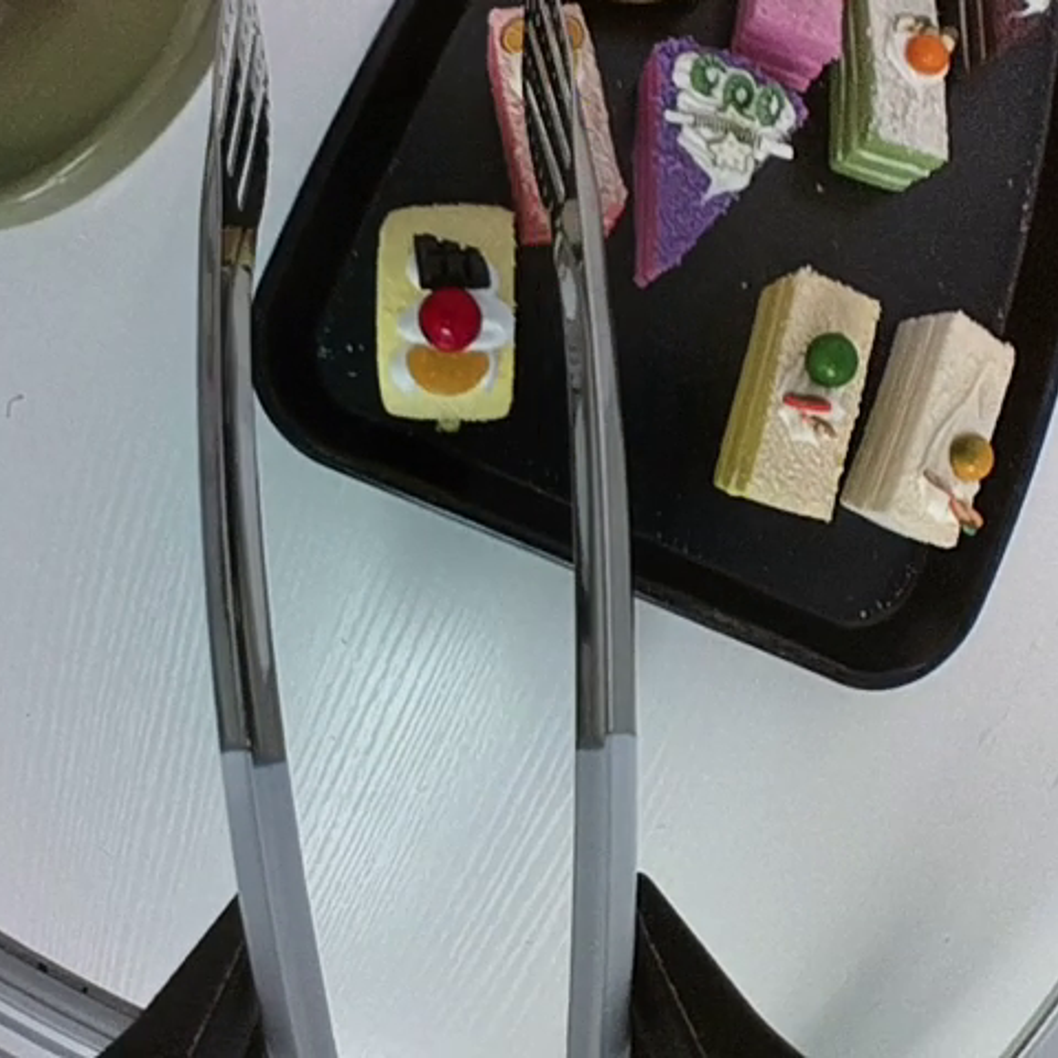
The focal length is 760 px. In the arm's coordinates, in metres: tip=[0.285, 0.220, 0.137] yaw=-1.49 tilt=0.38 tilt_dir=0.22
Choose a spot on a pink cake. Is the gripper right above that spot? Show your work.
Pink cake: at (792, 38)
Where the gripper would land: (471, 657)
Error right in the image ≈ 0.099 m
Error up in the image ≈ 0.189 m
Image right, in the arm's axes = (cos(yaw), sin(yaw)) = (cos(-1.49), sin(-1.49)) = (0.081, -0.997)
Image up, in the arm's axes = (-sin(yaw), cos(yaw)) = (0.997, 0.081)
Move = error right × image right + error up × image up = 0.099 × (0.081, -0.997) + 0.189 × (0.997, 0.081) = (0.196, -0.083) m
Goal = tip + move = (0.285, 0.220) + (0.196, -0.083) = (0.481, 0.137) m
Length of the move = √(0.196² + (-0.083)²) = 0.213 m
Lined up (within 0.02 m)? 0.213 ≥ 0.02, so no
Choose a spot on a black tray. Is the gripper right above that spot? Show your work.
Black tray: at (988, 241)
Where the gripper would land: (471, 657)
Error right in the image ≈ 0.185 m
Error up in the image ≈ 0.141 m
Image right, in the arm's axes = (cos(yaw), sin(yaw)) = (cos(-1.49), sin(-1.49)) = (0.081, -0.997)
Image up, in the arm's axes = (-sin(yaw), cos(yaw)) = (0.997, 0.081)
Move = error right × image right + error up × image up = 0.185 × (0.081, -0.997) + 0.141 × (0.997, 0.081) = (0.156, -0.173) m
Goal = tip + move = (0.285, 0.220) + (0.156, -0.173) = (0.441, 0.047) m
Length of the move = √(0.156² + (-0.173)²) = 0.233 m
Lined up (within 0.02 m)? 0.233 ≥ 0.02, so no
